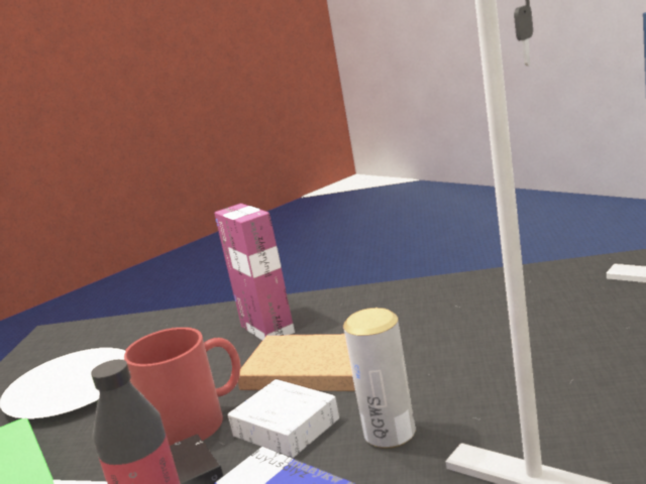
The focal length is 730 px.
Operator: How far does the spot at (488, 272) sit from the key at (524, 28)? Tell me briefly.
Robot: About 58.3 centimetres, straight-line.
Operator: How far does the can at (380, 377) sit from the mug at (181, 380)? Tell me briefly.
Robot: About 22.1 centimetres, straight-line.
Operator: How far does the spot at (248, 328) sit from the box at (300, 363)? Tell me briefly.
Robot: About 18.1 centimetres, straight-line.
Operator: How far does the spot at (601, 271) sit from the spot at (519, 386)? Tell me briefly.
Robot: About 48.8 centimetres, straight-line.
